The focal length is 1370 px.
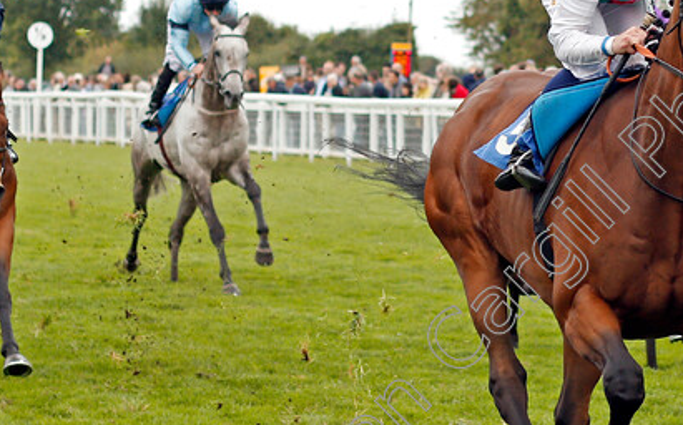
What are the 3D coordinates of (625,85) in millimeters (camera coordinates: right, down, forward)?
(981, -439, 4670)

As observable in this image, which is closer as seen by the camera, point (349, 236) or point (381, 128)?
point (349, 236)

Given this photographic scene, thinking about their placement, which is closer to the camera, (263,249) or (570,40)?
(570,40)

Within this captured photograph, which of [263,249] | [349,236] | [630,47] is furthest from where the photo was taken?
[349,236]

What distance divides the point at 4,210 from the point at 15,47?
36219mm

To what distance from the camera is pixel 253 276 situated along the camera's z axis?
11273mm

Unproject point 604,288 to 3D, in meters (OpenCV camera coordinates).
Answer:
(0.83, 0.24, 4.31)

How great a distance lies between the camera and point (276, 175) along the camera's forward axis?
20.7 metres

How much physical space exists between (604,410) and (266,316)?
339 centimetres

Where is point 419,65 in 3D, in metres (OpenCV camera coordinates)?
(2.44, -4.60, 42.76)

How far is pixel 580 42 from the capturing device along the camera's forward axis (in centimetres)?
476

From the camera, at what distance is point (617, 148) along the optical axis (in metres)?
4.49

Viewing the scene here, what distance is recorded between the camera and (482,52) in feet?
120

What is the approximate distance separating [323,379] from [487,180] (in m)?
2.39

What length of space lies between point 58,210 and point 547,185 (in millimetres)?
11438

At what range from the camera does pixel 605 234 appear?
171 inches

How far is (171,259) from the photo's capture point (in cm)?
1121

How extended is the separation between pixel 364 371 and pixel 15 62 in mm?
41999

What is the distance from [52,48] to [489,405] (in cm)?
3753

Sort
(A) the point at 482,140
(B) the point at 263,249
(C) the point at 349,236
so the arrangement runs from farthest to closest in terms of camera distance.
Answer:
(C) the point at 349,236 → (B) the point at 263,249 → (A) the point at 482,140

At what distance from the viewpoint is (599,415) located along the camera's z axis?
6.45 m

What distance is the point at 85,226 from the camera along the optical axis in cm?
1430

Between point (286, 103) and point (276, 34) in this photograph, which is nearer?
point (286, 103)
